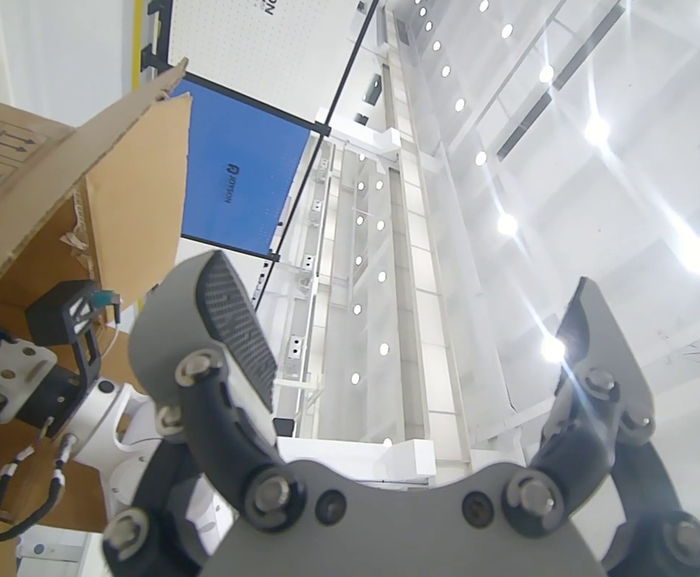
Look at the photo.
The point at (x=483, y=349) has a depth from the camera of four hundred ninety-seven centimetres.
Between the point at (x=485, y=121) and the point at (x=267, y=114), the one that lies farther from the camera is the point at (x=485, y=121).
Seen from the camera, the point at (x=172, y=400) lies at a depth of nine centimetres.
The depth of the point at (x=274, y=216) is three hundred nine centimetres.
From the lens, the point at (x=336, y=402) is about six hundred eighty-seven centimetres away.
Going straight from the point at (x=274, y=216) to the point at (x=336, y=402) covers four hundred seventy-two centimetres.
